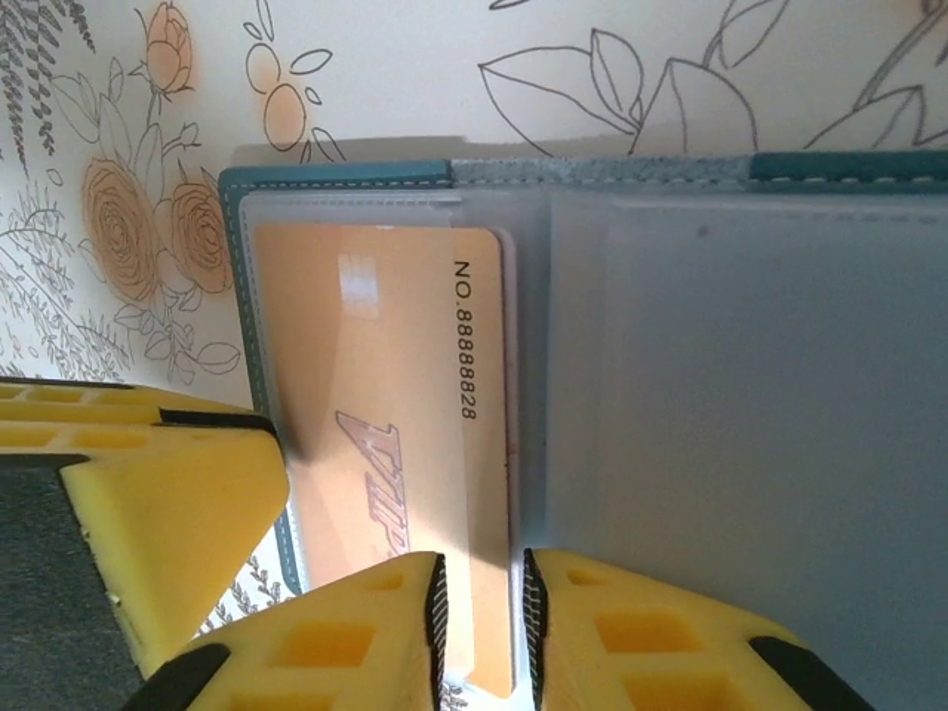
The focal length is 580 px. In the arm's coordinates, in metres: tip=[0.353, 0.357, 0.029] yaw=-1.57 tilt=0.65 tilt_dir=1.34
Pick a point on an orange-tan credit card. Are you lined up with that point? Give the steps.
Orange-tan credit card: at (387, 446)
Where the gripper would land if lowered straight down: (494, 567)
Gap right in the image ≈ -0.022 m
Gap up in the image ≈ 0.017 m
Image right, in the arm's axes = (cos(yaw), sin(yaw)) = (cos(-1.57), sin(-1.57)) = (0.001, -1.000)
Image up, in the arm's axes = (-sin(yaw), cos(yaw)) = (1.000, 0.001)
Move = gap right · image right + gap up · image up = -0.022 · (0.001, -1.000) + 0.017 · (1.000, 0.001) = (0.017, 0.022) m
Goal = tip + move = (0.353, 0.357) + (0.017, 0.022) = (0.370, 0.379) m
Length of the move = √(0.017² + 0.022²) = 0.028 m
Lined up (within 0.02 m)? 0.028 ≥ 0.02, so no
